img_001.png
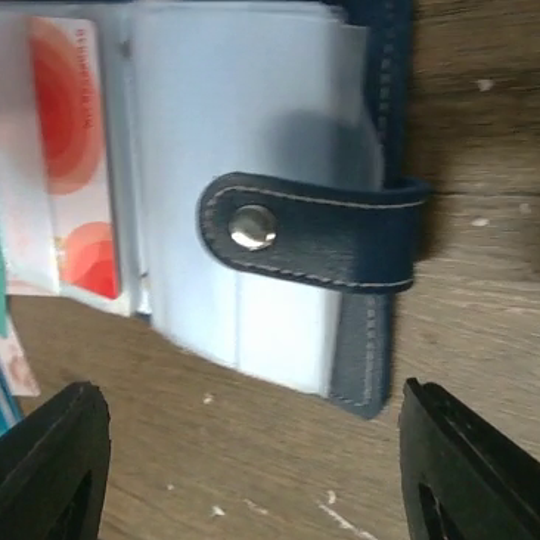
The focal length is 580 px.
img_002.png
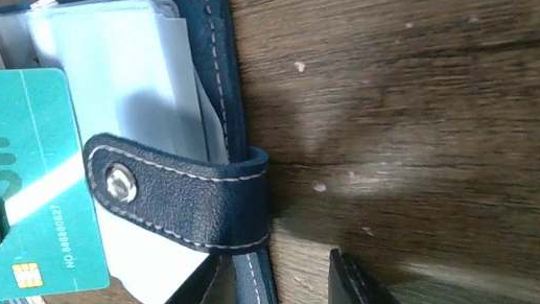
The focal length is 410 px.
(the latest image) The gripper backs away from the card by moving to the right.
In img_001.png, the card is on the left.
